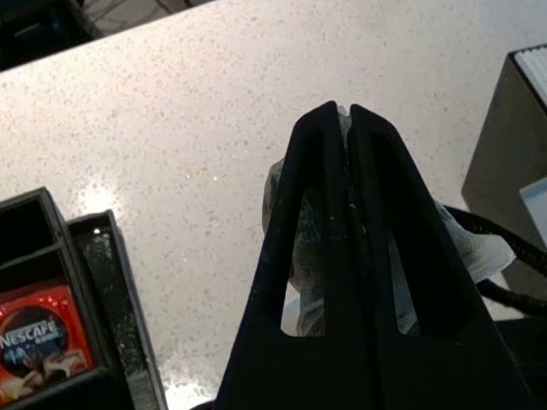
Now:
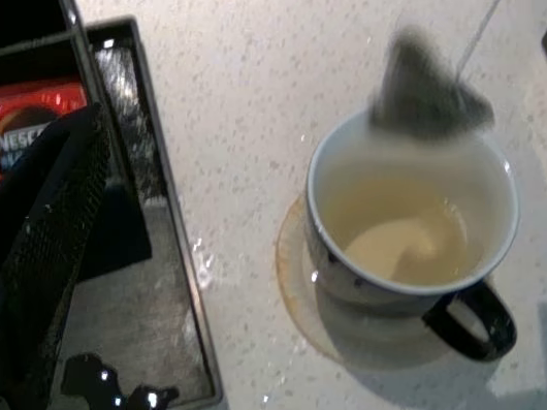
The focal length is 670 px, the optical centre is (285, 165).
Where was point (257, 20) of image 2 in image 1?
[217, 196]
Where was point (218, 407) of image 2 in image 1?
out of view
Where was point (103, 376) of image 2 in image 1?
out of view
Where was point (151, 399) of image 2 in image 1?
out of view
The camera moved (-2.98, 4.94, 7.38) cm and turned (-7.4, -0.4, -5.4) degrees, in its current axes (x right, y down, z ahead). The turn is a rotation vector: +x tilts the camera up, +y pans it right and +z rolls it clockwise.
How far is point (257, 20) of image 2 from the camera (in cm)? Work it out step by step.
In image 1: (217, 196)
Lens distortion: small
Corrected for the turn = (217, 196) rotated by (7.4, 0.4, 5.4) degrees = (223, 103)
Disparity in y = 103 − 20 = 83 px
Pixels from centre = 103 − 165 = -62 px
Depth = (focal length × move down − pixels from centre × move ahead) ÷ disparity = (670 × 4.94 − (-62) × 7.38) ÷ 83 = (3309.8 − (-457.56)) ÷ 83 = 3767.36 ÷ 83 = 45.4 cm
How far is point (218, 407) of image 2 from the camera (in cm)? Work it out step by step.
In image 1: out of view, so can't triangulate
Estimated depth ≈ 33.6 cm
